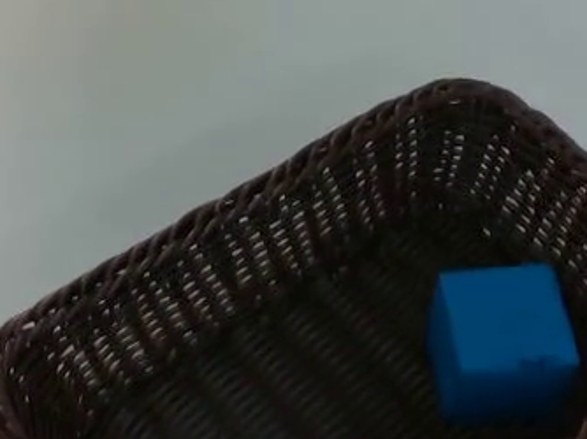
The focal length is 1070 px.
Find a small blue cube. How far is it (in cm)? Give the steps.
Pixel: (501, 334)
Endpoints: (495, 267), (509, 418)
Apparent size = sqrt((509 - 495)^2 + (418 - 267)^2) = 152 px
Actual size ≈ 6.8 cm
Distance = focal length * actual size / apparent size = 1070 * 6.8 / 152 = 47.9 cm
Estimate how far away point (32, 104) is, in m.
0.610
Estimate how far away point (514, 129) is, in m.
0.522
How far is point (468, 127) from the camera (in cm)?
53.5
